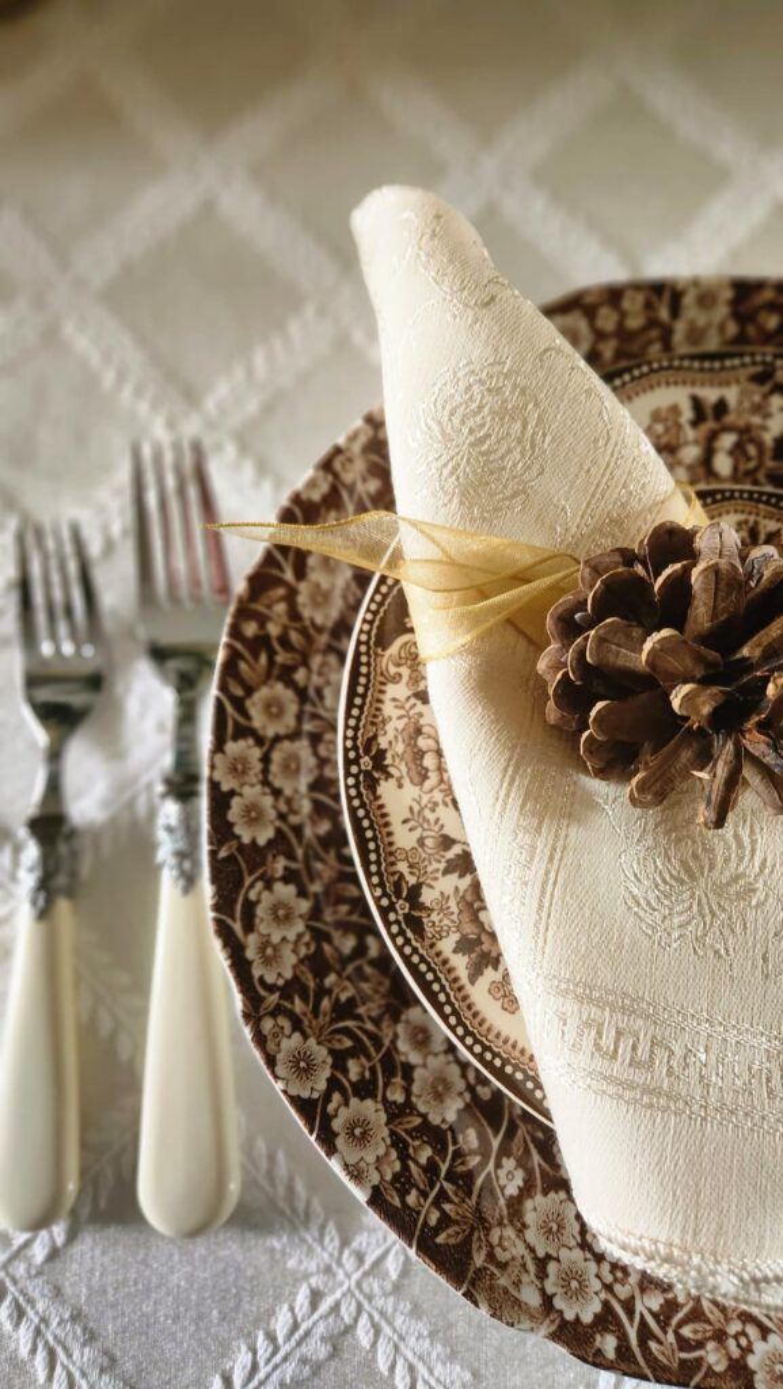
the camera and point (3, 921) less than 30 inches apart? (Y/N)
Y

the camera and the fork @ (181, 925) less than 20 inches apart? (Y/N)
Y

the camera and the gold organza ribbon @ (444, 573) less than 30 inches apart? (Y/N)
Y

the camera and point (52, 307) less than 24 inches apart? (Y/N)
Y

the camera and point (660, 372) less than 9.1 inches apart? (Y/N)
N

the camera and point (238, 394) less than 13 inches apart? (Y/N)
N

